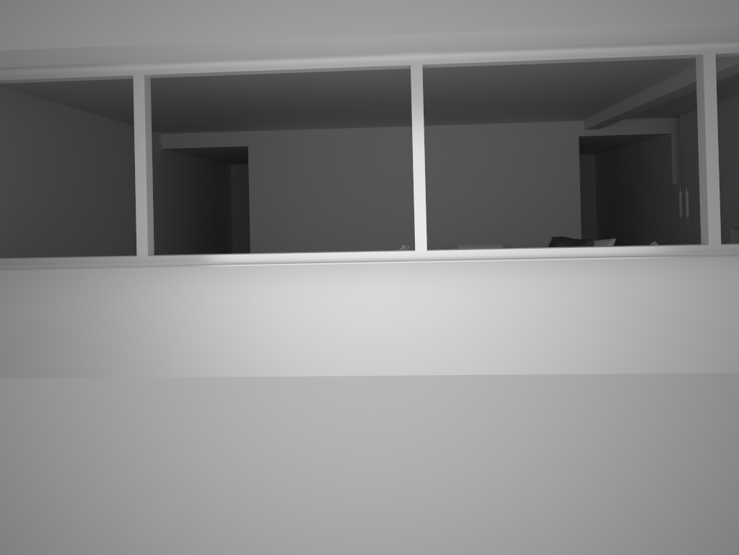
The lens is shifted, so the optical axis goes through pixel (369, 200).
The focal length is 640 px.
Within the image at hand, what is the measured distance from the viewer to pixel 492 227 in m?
9.94

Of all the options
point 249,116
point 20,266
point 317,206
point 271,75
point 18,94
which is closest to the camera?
point 20,266

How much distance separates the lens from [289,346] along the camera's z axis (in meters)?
4.71

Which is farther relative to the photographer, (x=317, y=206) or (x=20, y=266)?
(x=317, y=206)

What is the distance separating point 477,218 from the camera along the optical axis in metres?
9.96

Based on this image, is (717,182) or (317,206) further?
(317,206)

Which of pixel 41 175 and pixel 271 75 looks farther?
pixel 41 175

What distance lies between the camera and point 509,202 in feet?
32.6

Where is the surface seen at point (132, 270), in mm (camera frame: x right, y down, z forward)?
(-1784, 522, 4780)

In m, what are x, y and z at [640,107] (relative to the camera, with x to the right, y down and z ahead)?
(3.25, -1.12, 7.63)

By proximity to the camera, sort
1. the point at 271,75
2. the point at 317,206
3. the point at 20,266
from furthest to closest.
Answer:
1. the point at 317,206
2. the point at 271,75
3. the point at 20,266

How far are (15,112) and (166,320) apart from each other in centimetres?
318

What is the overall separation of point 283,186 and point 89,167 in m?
3.08

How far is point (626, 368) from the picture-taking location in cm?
456

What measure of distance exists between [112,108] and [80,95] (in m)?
0.93

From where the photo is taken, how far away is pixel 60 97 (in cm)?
688

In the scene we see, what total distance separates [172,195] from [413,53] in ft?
24.2

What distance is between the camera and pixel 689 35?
14.9 ft

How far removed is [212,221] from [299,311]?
8539 millimetres

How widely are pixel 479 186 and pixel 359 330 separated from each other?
18.7ft

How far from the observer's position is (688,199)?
9.24m

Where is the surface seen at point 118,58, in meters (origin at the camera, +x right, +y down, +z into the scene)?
(-1.89, -1.07, 4.80)

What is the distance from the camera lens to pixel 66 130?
7.38 m
